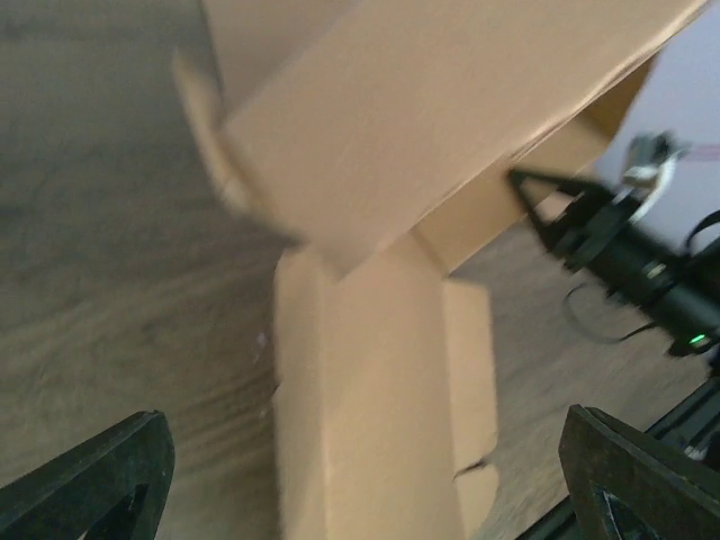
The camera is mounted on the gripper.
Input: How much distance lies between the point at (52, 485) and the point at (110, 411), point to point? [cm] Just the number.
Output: 31.0
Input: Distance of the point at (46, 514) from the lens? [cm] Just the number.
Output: 5.9
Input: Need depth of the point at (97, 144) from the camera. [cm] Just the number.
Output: 39.8
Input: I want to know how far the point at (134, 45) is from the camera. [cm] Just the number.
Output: 45.5
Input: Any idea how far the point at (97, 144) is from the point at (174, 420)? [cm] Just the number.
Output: 25.8
